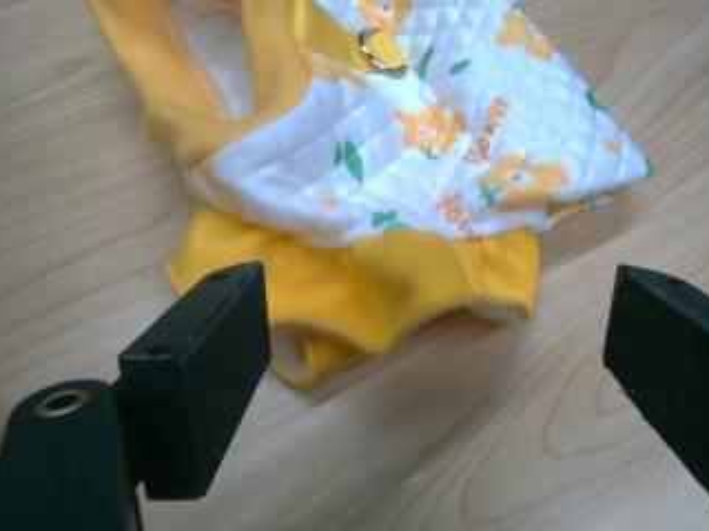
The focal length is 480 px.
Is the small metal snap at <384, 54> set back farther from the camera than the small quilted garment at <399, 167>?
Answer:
Yep
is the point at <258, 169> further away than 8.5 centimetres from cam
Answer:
Yep
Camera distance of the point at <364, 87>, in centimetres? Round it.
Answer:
Depth: 16 centimetres.
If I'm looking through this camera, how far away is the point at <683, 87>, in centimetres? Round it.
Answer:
About 21 centimetres.
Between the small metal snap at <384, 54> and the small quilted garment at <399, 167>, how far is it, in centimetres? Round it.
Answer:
It comes to 6 centimetres.
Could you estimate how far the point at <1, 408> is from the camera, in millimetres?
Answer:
The camera is 133 millimetres from the point at <1, 408>.
